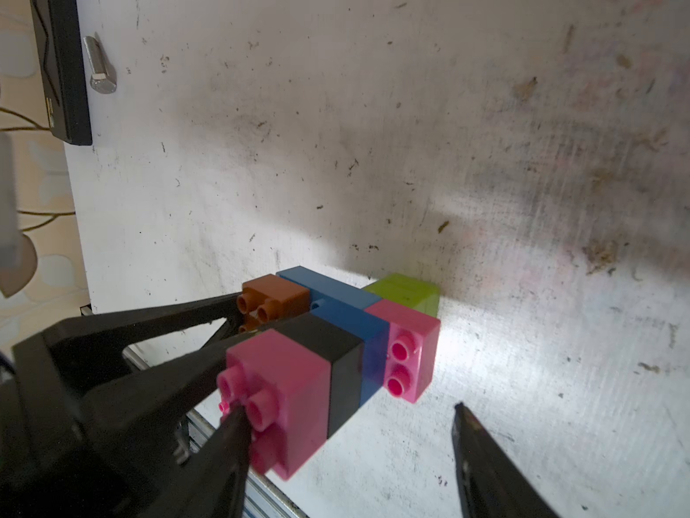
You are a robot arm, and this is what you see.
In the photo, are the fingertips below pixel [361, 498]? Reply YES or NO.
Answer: NO
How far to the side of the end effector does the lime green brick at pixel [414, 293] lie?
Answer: 1.3 inches to the right
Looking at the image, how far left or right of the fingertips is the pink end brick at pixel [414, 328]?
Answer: 1.0 inches to the right
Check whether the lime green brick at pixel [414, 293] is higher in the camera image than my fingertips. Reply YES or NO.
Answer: YES
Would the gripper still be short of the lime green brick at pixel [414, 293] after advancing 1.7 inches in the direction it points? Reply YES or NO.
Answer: YES
